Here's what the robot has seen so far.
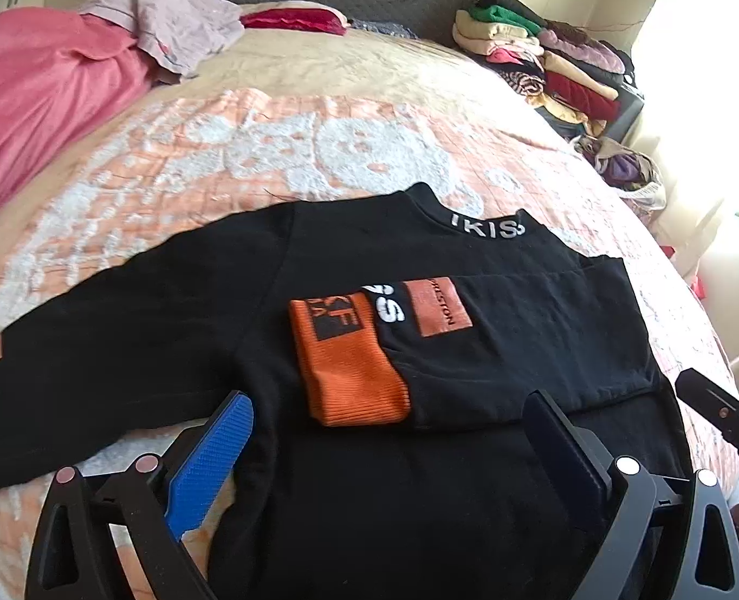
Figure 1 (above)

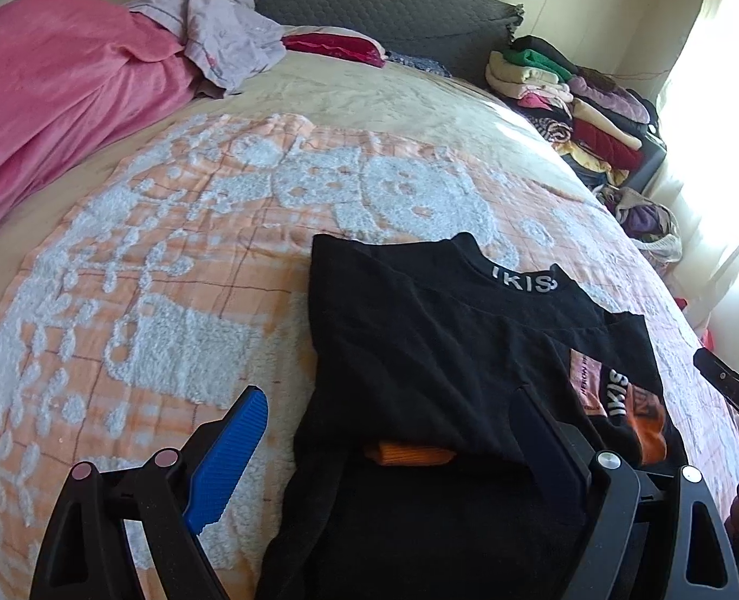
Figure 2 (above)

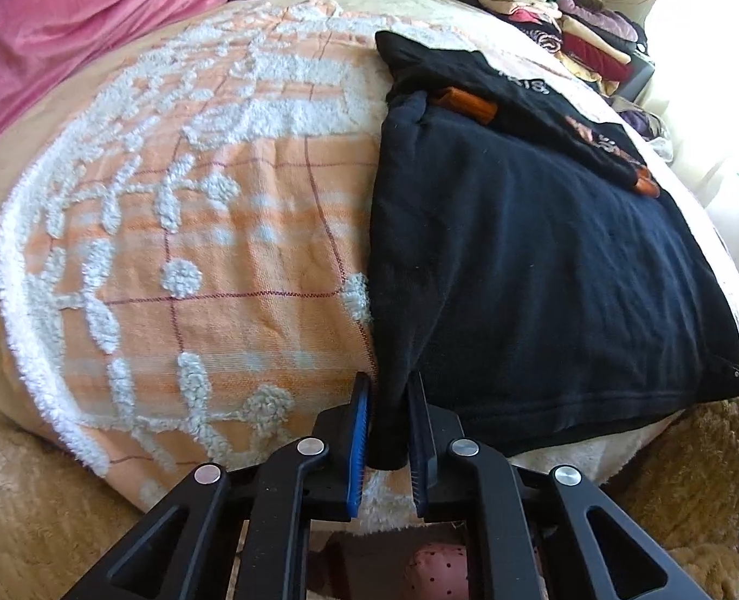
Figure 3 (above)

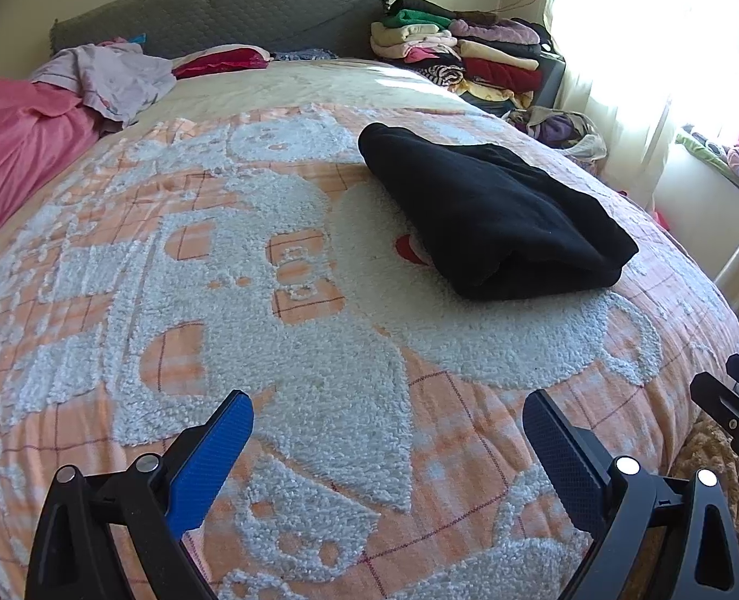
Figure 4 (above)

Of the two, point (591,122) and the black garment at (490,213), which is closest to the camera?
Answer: the black garment at (490,213)
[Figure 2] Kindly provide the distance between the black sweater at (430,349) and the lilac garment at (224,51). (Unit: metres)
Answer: 0.768 m
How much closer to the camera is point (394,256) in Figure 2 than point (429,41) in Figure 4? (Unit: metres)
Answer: 1.022 m
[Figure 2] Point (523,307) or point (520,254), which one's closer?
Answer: point (523,307)
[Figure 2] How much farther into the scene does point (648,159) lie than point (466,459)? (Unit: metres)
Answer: 1.069 m
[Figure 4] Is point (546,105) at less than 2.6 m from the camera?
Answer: yes
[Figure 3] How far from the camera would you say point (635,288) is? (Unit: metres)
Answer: 0.185 m
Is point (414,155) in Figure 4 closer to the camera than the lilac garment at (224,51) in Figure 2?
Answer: yes
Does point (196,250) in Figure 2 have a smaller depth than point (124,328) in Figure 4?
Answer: no
